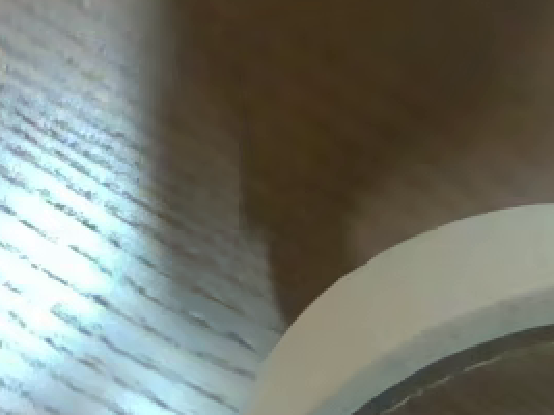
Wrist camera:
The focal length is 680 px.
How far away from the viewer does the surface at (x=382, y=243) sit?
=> The camera is separated from the surface at (x=382, y=243) by 126 mm.
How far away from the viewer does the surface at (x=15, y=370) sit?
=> The camera is separated from the surface at (x=15, y=370) by 129 mm.
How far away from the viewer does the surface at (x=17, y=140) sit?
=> The camera is separated from the surface at (x=17, y=140) by 116 mm.
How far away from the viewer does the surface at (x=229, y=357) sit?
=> The camera is separated from the surface at (x=229, y=357) by 131 mm.
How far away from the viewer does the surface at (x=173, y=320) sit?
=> The camera is separated from the surface at (x=173, y=320) by 128 mm.
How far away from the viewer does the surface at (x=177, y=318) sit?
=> The camera is separated from the surface at (x=177, y=318) by 128 mm.
